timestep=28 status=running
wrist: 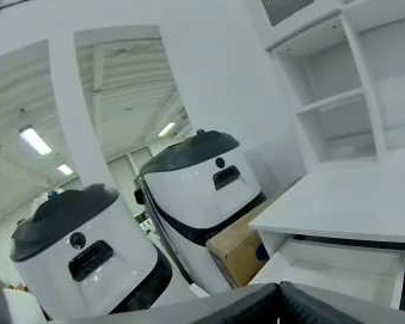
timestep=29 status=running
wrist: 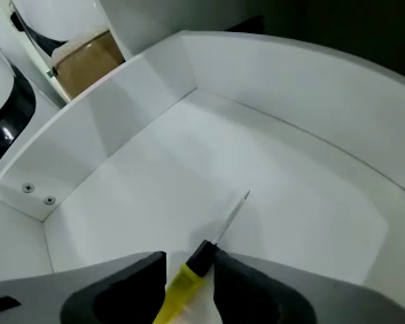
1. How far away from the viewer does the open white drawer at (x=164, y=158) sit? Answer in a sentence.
I'd say 0.204 meters.
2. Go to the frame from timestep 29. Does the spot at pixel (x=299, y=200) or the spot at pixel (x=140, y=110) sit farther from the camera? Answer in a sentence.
It's the spot at pixel (x=140, y=110).
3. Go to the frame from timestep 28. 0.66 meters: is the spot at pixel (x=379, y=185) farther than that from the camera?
no
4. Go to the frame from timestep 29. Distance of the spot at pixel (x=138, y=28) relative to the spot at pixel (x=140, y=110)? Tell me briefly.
0.106 meters or so.
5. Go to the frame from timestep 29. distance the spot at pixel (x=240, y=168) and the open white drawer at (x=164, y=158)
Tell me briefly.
Straight line: 0.089 meters.
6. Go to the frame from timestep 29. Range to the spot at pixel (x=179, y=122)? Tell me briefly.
0.229 meters from the camera.
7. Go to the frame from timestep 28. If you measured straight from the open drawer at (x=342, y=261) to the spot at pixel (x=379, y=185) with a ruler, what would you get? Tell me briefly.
About 0.238 meters apart.
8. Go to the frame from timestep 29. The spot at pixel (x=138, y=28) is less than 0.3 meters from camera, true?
yes
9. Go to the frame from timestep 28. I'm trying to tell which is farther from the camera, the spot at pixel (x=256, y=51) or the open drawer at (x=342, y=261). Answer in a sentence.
The spot at pixel (x=256, y=51) is further.
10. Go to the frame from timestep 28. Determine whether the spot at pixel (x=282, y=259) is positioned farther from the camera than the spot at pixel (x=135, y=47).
no
